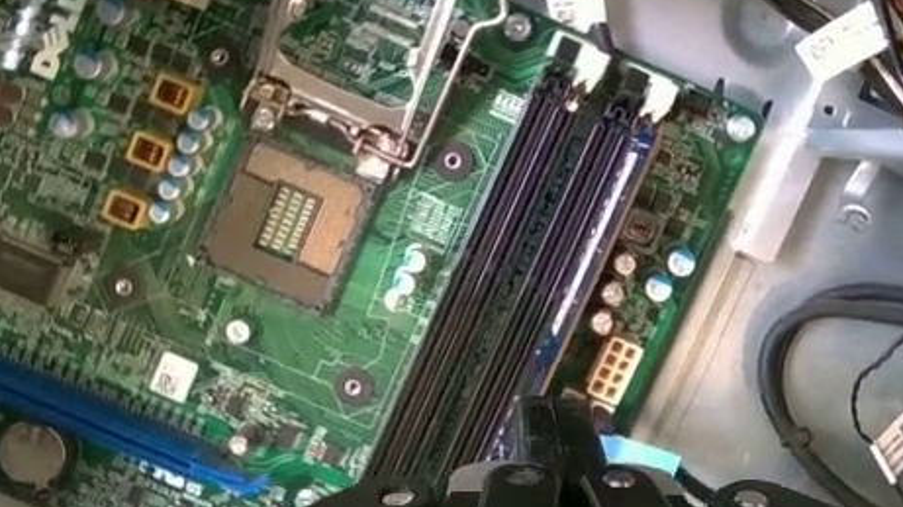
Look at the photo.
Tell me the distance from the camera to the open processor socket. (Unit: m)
Along the camera's viewing axis, the open processor socket is 0.229 meters out.
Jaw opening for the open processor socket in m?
For the open processor socket, the width is 0.040 meters.
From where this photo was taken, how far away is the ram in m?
The distance from the camera to the ram is 0.217 meters.
